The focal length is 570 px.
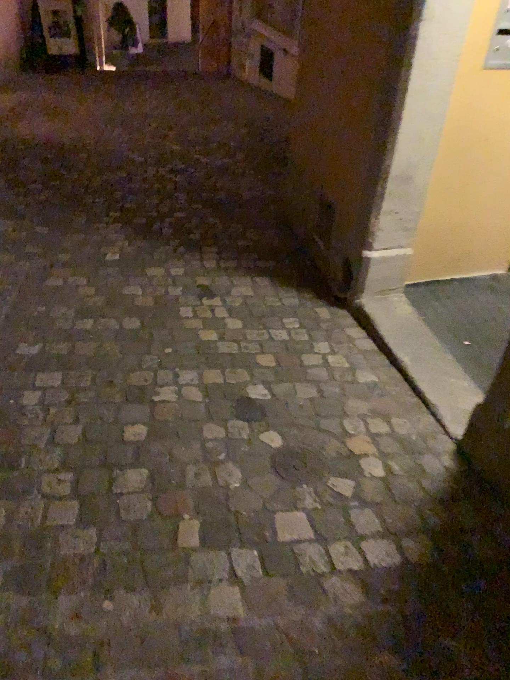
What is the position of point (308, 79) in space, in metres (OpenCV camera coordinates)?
(0.29, -1.35, 3.03)

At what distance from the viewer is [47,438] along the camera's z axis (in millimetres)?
1792

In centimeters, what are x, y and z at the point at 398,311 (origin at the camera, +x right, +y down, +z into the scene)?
(64, -10, 251)

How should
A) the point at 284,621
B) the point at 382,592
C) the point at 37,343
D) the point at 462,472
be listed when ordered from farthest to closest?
the point at 37,343 > the point at 462,472 > the point at 382,592 > the point at 284,621

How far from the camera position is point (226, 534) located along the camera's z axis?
59.8 inches

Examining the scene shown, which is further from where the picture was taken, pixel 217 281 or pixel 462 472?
pixel 217 281

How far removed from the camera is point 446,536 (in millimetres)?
1571

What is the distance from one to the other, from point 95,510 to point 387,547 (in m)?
0.80

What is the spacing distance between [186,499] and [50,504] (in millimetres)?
370

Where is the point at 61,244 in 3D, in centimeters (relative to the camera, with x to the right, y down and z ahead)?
(-108, -49, 315)

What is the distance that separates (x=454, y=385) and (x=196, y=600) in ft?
4.13

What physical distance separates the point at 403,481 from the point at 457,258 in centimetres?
139

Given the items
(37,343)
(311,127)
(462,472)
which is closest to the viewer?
(462,472)

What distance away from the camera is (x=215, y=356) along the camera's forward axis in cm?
227

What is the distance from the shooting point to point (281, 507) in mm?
1622

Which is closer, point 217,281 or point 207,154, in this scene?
point 217,281

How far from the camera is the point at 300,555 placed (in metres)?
1.48

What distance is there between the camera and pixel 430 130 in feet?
7.23

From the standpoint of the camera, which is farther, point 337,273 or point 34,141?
point 34,141

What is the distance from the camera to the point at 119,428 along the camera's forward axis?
186 centimetres

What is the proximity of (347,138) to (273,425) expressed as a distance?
1.35m

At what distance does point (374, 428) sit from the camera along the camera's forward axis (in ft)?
6.40

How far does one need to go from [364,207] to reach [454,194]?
405 millimetres
